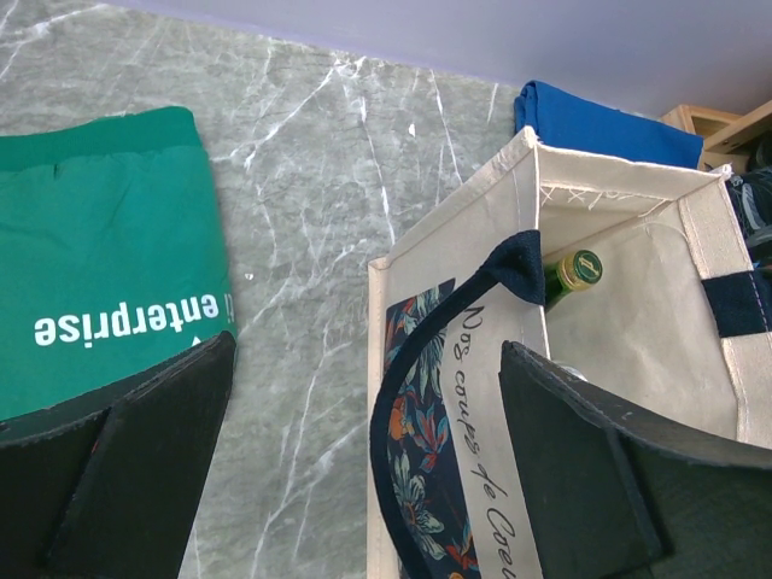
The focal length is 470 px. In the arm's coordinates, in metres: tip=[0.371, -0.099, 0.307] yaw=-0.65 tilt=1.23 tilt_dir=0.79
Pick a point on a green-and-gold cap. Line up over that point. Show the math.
Green-and-gold cap: at (580, 270)
Where the gripper would land: (262, 412)
Offset right in the image: about 0.186 m
Offset up in the image: about 0.090 m
Image right, in the arm's axes = (cos(yaw), sin(yaw)) = (cos(-0.65), sin(-0.65)) = (0.796, -0.605)
Image up, in the arm's axes = (-sin(yaw), cos(yaw)) = (0.605, 0.796)
Move = offset right * image right + offset up * image up = 0.186 * (0.796, -0.605) + 0.090 * (0.605, 0.796) = (0.203, -0.041) m
New position = tip + move = (0.371, -0.099) + (0.203, -0.041) = (0.574, -0.140) m
Length of the move = sqrt(0.203^2 + (-0.041)^2) = 0.207 m
Lined up to begin with (within 0.02 m)? 0.207 >= 0.02, so no
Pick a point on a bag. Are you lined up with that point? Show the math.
Bag: at (668, 334)
Where the gripper would land: (262, 412)
Offset right in the image: about 0.240 m
Offset up in the image: about 0.046 m
Image right, in the arm's axes = (cos(yaw), sin(yaw)) = (cos(-0.65), sin(-0.65)) = (0.796, -0.605)
Image up, in the arm's axes = (-sin(yaw), cos(yaw)) = (0.605, 0.796)
Move = offset right * image right + offset up * image up = 0.240 * (0.796, -0.605) + 0.046 * (0.605, 0.796) = (0.219, -0.109) m
New position = tip + move = (0.371, -0.099) + (0.219, -0.109) = (0.590, -0.208) m
Length of the move = sqrt(0.219^2 + (-0.109)^2) = 0.245 m
Lined up (within 0.02 m)? 0.245 >= 0.02, so no
